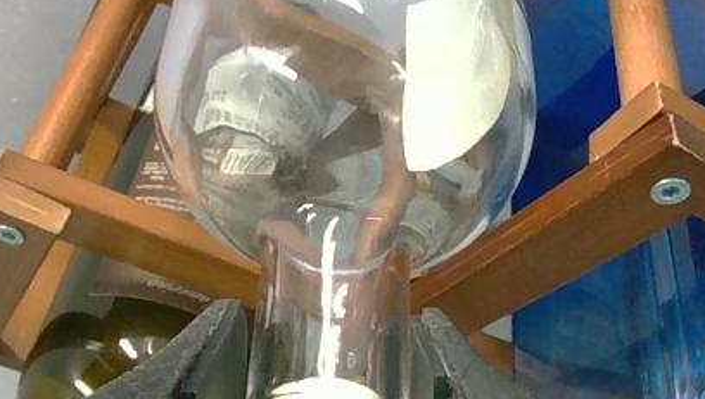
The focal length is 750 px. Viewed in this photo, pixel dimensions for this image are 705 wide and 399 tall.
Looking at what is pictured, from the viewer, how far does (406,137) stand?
15.7cm

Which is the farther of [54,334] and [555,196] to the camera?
[54,334]

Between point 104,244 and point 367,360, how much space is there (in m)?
0.099

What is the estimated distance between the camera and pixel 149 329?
0.230m

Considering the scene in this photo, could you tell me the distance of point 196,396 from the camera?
10.0 cm

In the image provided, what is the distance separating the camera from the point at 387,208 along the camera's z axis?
15.4 cm

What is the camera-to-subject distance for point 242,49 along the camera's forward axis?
160 millimetres

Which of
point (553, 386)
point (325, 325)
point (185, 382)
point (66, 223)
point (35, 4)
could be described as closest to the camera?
point (185, 382)

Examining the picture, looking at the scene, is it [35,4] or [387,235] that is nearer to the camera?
[387,235]

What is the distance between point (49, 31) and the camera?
348 millimetres

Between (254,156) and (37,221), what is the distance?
0.239 feet

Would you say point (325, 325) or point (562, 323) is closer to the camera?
point (325, 325)

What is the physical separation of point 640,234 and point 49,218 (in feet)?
0.474

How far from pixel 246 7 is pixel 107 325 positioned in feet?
0.380

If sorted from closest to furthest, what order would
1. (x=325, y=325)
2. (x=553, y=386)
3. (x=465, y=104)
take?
(x=325, y=325)
(x=465, y=104)
(x=553, y=386)

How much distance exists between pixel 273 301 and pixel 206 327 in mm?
17

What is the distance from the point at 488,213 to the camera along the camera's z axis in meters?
0.164

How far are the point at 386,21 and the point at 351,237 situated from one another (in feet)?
0.161

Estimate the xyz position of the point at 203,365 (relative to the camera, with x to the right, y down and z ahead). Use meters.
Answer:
(-0.022, 0.024, 0.109)

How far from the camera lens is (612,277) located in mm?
231

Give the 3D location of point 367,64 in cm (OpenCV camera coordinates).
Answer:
(0.3, -2.8, 16.0)

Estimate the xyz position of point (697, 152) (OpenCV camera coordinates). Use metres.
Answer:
(0.067, -0.009, 0.145)

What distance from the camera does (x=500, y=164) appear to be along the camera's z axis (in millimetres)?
163
